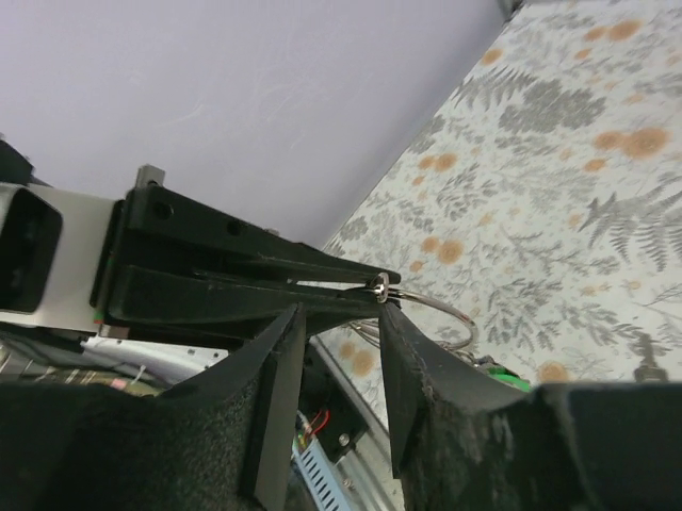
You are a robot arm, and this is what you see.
How far away does pixel 360,292 sit from the point where this was shot, in centimetres? A rough figure will do. Spell it out. Answer: nineteen centimetres
If I'm looking through this camera, how far away is pixel 504,39, in centimetres? A rough figure will do. Spell it out. Answer: seventy-five centimetres
Pixel 204,212 is how far from the camera, in centimetres? A rough figure will do. Spell it out. Answer: eighteen centimetres
